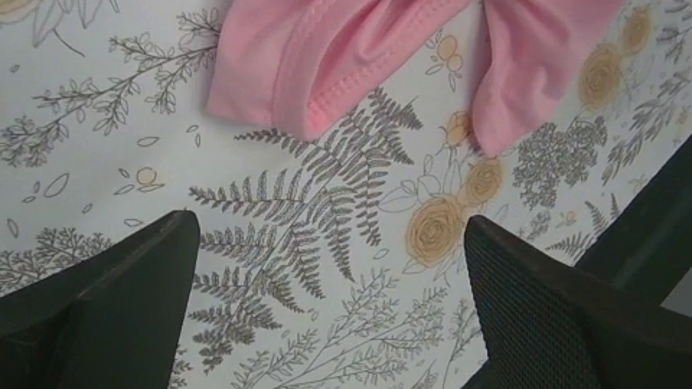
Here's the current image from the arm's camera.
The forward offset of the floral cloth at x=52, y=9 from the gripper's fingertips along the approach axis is 8 centimetres.
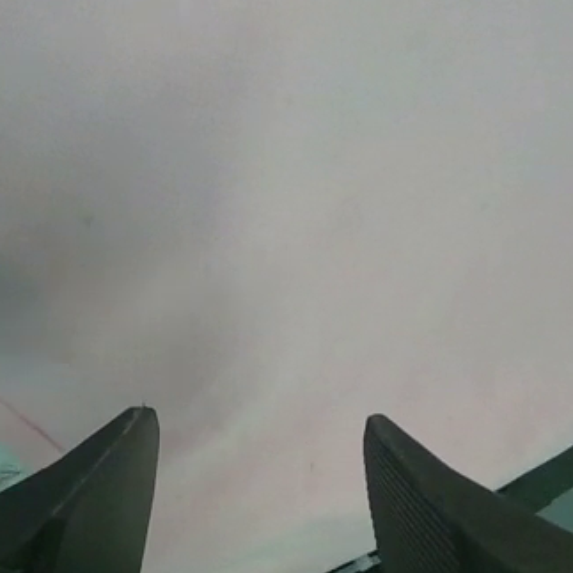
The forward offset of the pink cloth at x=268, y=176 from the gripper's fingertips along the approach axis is 7 centimetres.
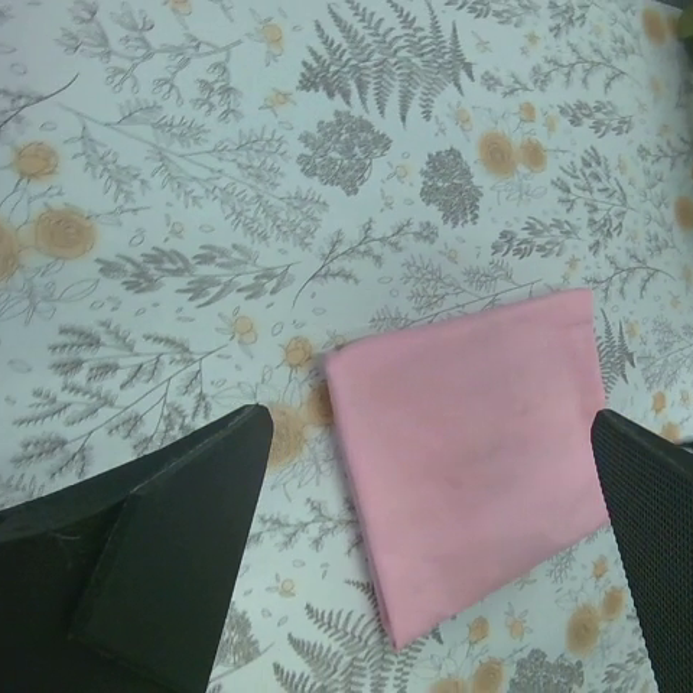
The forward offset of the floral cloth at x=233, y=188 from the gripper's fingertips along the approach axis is 22 centimetres.
